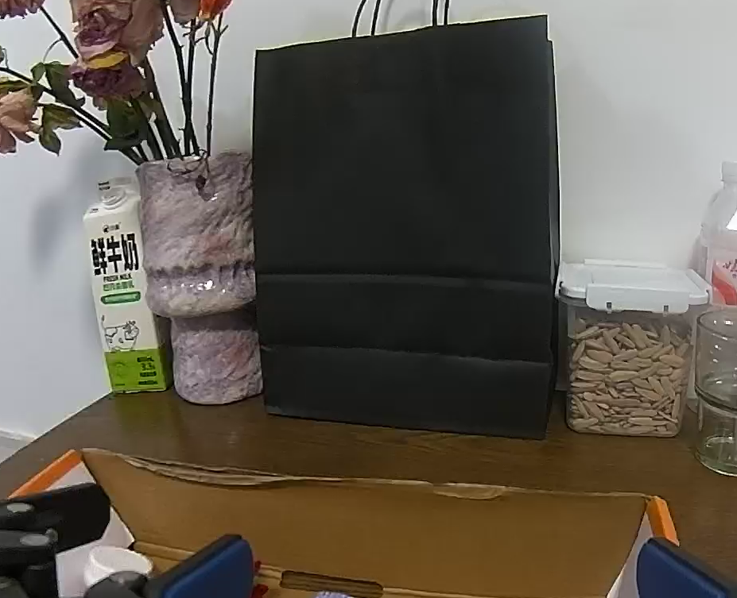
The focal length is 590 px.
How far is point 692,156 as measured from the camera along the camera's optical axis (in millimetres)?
458

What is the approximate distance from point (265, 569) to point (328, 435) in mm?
188

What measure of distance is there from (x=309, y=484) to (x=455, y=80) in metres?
0.302

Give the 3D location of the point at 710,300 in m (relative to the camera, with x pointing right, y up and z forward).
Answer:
(0.264, 0.007, 0.407)

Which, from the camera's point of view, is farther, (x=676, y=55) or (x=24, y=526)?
(x=676, y=55)

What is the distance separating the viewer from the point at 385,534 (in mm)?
275

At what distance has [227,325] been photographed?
551 millimetres

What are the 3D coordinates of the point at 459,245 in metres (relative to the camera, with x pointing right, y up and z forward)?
(0.067, 0.041, 0.441)

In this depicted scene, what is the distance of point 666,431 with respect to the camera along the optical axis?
0.418m

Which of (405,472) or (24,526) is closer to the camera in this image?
(24,526)

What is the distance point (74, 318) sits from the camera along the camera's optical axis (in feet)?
2.528

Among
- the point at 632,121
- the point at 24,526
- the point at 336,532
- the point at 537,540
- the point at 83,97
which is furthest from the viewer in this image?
the point at 83,97

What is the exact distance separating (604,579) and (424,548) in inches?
3.61

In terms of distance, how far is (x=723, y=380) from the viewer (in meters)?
0.374

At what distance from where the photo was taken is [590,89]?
47.9 cm

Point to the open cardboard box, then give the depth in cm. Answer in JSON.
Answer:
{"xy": [383, 535], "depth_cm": 27.5}

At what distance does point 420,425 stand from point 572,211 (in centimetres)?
23.5

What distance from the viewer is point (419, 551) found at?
0.272 meters
